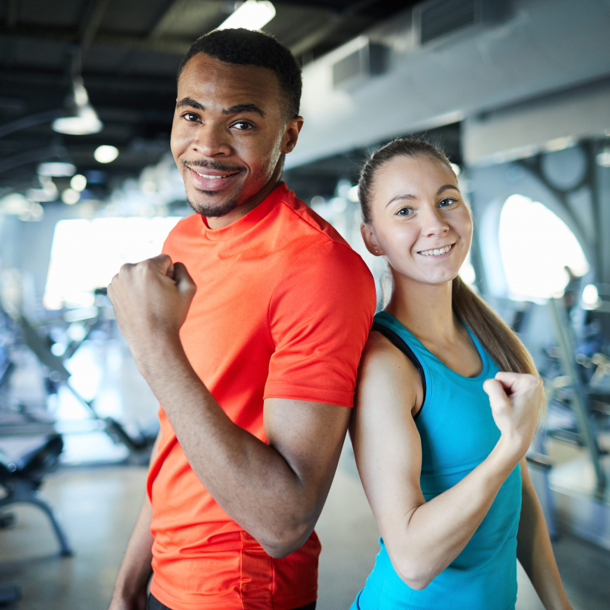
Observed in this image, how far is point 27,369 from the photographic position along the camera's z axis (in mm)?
9234

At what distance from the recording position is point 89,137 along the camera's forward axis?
11.1 m

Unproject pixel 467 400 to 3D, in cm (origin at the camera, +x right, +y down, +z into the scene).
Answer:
(30, 18, 103)

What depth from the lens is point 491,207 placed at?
6641 millimetres

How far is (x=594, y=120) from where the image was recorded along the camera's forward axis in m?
4.34

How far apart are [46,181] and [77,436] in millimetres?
12309

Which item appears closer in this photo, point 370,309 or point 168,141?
point 370,309

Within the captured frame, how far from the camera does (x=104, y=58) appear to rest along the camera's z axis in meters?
7.07

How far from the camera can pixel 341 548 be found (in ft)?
10.9

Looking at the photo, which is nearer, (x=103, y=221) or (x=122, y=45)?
(x=122, y=45)

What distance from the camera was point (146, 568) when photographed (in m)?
1.21

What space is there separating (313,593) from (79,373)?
28.4 feet

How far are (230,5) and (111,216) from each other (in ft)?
50.2

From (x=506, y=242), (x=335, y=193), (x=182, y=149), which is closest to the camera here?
(x=182, y=149)

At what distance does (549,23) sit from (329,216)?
963cm

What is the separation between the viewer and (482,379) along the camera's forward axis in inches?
43.6

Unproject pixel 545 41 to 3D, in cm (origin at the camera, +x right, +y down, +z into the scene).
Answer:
(128, -140, 296)

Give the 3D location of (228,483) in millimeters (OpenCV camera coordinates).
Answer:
(-106, 248, 772)

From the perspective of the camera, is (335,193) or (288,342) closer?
(288,342)

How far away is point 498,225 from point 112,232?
1465 cm

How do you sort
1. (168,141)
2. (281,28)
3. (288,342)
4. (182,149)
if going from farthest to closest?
(168,141) > (281,28) > (182,149) > (288,342)

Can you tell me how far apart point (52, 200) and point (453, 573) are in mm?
20319

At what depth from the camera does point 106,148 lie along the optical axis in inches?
432
